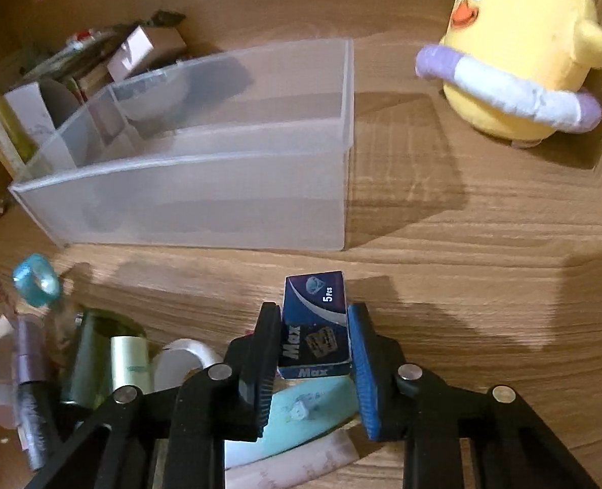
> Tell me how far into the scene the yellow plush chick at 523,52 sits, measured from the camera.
5.2 inches
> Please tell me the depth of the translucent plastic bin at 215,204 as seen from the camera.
6.2 inches
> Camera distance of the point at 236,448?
4.2 inches
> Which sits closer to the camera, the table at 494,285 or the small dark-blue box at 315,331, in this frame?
the small dark-blue box
